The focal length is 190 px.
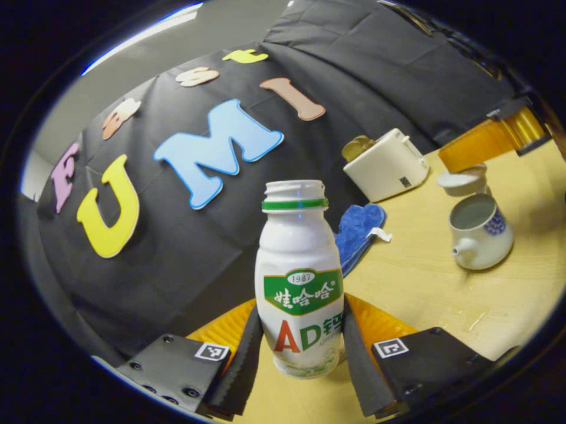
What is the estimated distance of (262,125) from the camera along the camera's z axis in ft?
1.69

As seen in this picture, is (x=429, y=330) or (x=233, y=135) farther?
(x=233, y=135)

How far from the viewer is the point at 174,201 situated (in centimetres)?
44.9

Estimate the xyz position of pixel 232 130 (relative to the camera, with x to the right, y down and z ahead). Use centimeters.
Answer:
(-15.4, -27.5, 49.9)

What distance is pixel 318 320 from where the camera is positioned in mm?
92

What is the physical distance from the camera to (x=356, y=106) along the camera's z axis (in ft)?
1.73

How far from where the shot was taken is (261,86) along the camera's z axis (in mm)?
537

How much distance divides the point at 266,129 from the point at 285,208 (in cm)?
50.4

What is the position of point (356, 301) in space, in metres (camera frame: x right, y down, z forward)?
(0.052, 0.074, 0.114)

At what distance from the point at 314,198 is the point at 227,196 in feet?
1.35

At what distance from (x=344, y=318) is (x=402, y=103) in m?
0.69

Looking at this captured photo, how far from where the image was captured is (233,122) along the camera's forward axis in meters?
0.50

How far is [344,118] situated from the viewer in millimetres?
570

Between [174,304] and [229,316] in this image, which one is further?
[174,304]

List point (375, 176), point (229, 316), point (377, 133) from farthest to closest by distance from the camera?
1. point (377, 133)
2. point (375, 176)
3. point (229, 316)

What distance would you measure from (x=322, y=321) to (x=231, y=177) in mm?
459

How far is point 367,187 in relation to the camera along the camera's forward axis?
1.462 feet

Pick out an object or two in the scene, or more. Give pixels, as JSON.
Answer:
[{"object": "desk", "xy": [438, 288]}, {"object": "open teapot", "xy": [480, 231]}, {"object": "uncapped water bottle", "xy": [300, 277]}]
